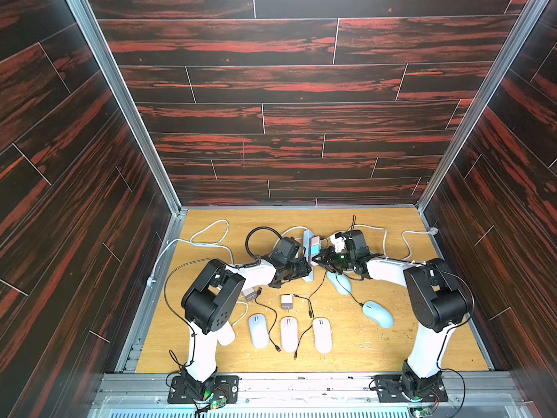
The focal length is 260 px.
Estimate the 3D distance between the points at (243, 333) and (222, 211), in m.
0.605
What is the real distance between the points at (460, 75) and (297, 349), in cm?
102.1
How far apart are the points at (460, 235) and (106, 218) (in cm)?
124.5
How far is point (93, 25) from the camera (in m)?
0.701
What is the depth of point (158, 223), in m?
1.134
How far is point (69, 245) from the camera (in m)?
0.655
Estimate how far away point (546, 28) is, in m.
0.664
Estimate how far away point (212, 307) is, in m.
0.517
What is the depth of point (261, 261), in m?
0.699
